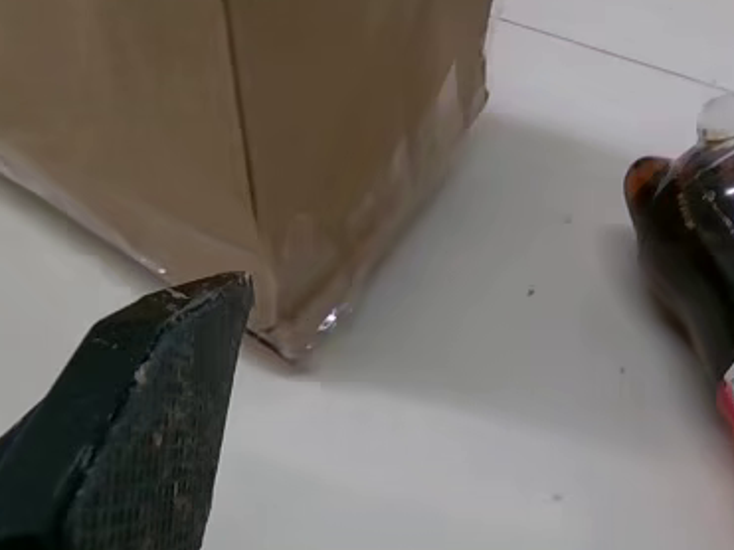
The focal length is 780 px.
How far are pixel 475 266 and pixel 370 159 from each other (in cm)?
5.3

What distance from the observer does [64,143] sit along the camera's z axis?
0.592 ft

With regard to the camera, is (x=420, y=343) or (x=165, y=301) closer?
(x=165, y=301)

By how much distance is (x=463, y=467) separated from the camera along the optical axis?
0.581 ft

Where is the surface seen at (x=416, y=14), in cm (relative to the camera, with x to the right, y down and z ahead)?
(1.1, -5.8, 17.0)

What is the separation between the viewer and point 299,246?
0.17 meters

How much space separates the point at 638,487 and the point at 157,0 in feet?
0.47

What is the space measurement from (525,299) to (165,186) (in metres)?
0.10

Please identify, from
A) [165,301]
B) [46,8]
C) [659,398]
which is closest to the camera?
[165,301]

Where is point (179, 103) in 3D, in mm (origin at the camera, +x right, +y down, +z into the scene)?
(-33, -30, 139)

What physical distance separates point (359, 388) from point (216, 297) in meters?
0.10

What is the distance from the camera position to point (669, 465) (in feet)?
0.60

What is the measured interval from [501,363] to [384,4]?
93mm

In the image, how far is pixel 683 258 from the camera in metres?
0.20

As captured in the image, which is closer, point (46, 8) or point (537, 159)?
point (46, 8)

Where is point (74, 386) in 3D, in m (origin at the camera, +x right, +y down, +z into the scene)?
(-0.026, 0.010, 0.072)

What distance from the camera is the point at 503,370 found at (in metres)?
0.20

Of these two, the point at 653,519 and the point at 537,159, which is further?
the point at 537,159

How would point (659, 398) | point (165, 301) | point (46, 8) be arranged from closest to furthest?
point (165, 301) → point (46, 8) → point (659, 398)

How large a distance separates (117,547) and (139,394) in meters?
0.01

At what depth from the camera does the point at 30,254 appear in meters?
0.20

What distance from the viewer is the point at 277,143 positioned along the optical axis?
5.62 inches

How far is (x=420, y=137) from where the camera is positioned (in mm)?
207
